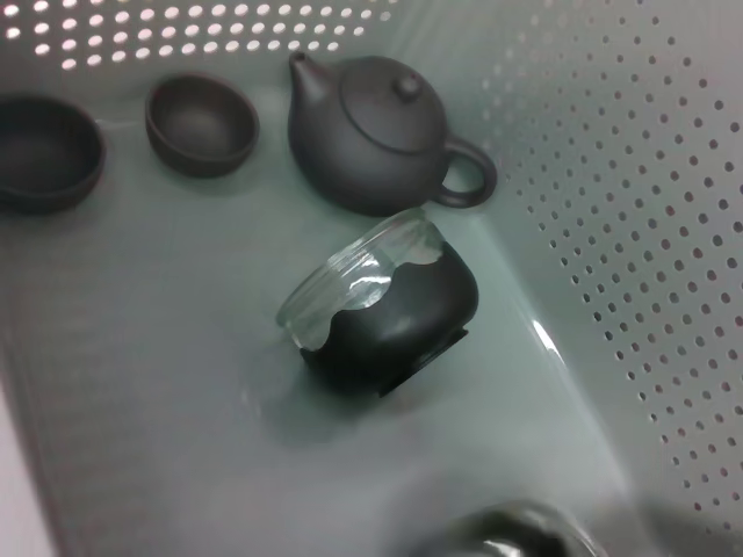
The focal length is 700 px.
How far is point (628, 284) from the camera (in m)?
0.306
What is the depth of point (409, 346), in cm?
24.9
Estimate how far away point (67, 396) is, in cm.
25.9
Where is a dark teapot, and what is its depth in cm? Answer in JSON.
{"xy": [373, 144], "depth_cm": 30.9}
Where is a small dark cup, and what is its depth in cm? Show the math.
Pixel: (202, 122)
Opposite edges: (146, 125), (259, 125)
Span in the image = 259 - 146 = 113 px
Real span ≈ 4.9 cm
Depth = focal length * real span / span in the image = 700 * 4.9 / 113 = 30.4 cm
